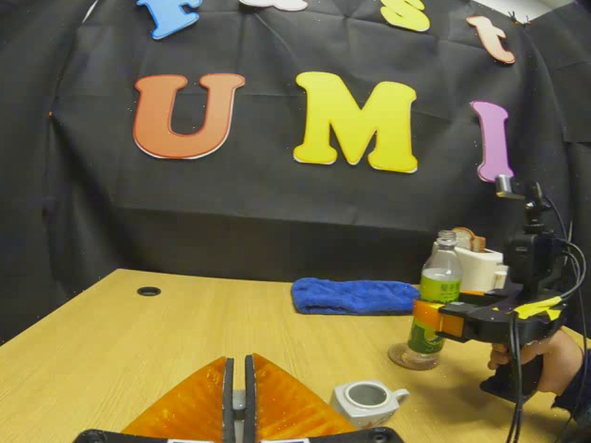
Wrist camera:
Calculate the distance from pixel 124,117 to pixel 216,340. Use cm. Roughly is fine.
About 66 centimetres
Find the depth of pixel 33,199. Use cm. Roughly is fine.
About 54 centimetres
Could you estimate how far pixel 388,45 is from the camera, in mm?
About 741 millimetres
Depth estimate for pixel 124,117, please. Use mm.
About 654 millimetres
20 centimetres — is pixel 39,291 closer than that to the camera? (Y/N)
N
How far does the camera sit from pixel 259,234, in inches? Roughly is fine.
About 28 inches
